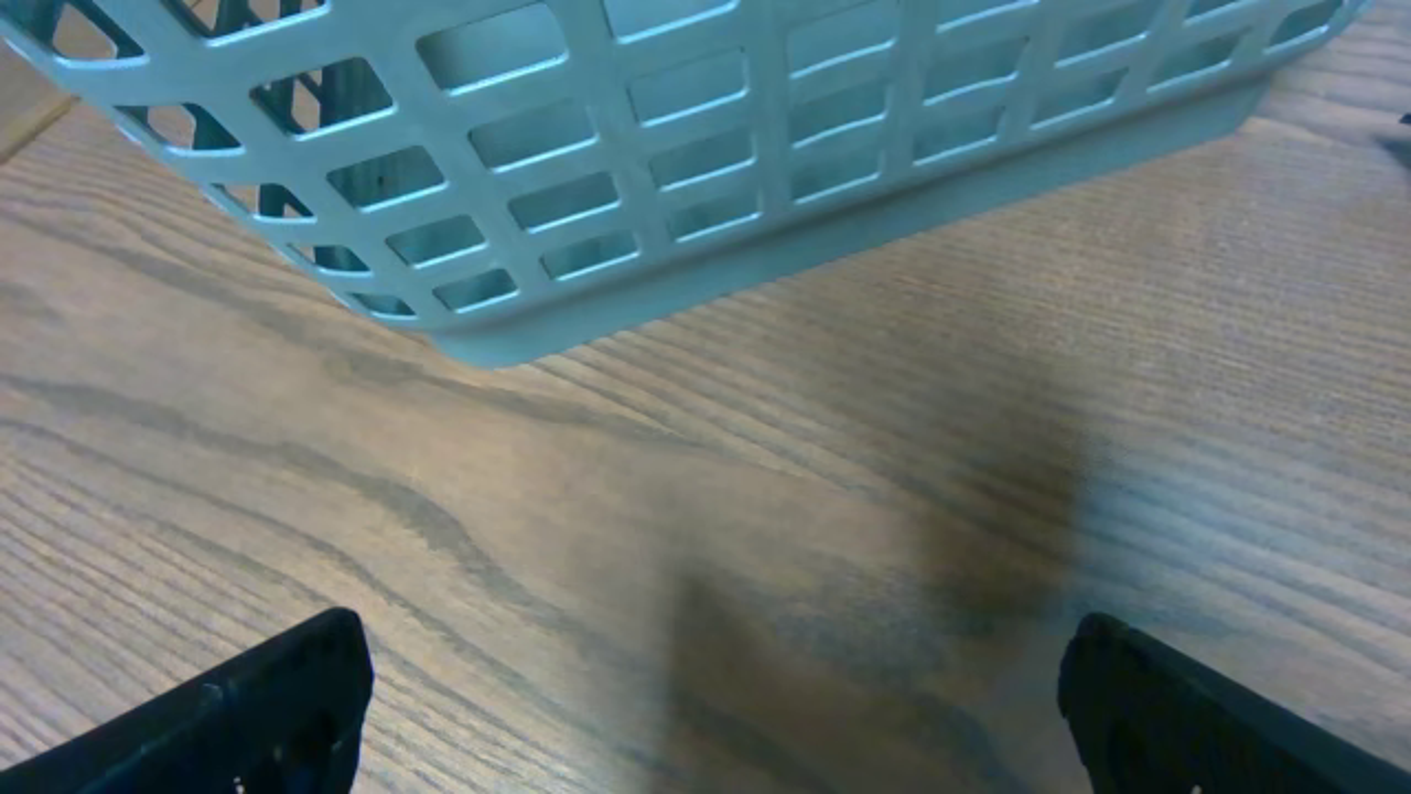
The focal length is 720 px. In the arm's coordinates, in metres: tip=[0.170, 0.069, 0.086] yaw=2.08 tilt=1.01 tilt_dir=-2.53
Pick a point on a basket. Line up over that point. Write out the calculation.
Basket: at (536, 168)
Spot straight below the gripper: (764, 735)
Gap right in the image: about -0.041 m
Gap up in the image: about 0.108 m
Image right, in the arm's axes = (cos(yaw), sin(yaw)) = (cos(2.08), sin(2.08)) = (-0.487, 0.873)
Image up, in the arm's axes = (-sin(yaw), cos(yaw)) = (-0.873, -0.487)
Move = gap right * image right + gap up * image up = -0.041 * (-0.487, 0.873) + 0.108 * (-0.873, -0.487) = (-0.074, -0.088) m
Target = tip + move = (0.170, 0.069) + (-0.074, -0.088) = (0.096, -0.019) m
Distance to move = sqrt((-0.074)^2 + (-0.088)^2) = 0.115 m
Lined up to begin with (within 0.02 m)? 0.115 >= 0.02, so no
